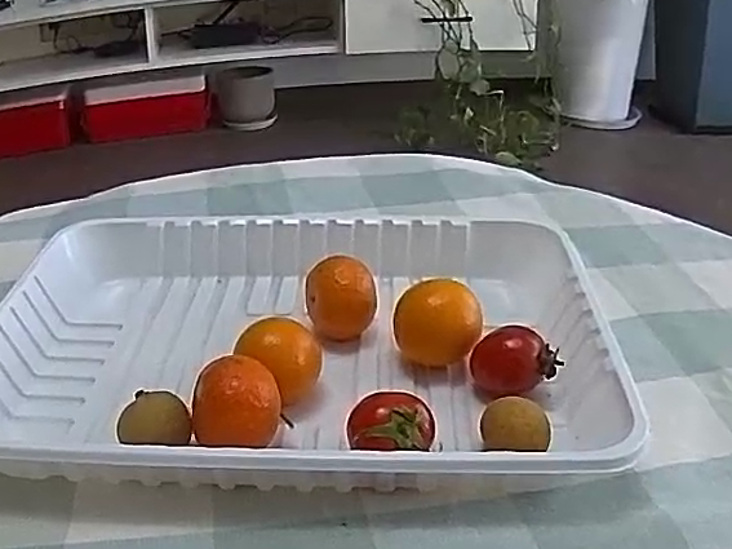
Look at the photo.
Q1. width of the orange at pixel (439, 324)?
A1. approx. 0.038 m

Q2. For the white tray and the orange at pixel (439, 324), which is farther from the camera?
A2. the white tray

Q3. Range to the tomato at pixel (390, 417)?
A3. approx. 0.277 m

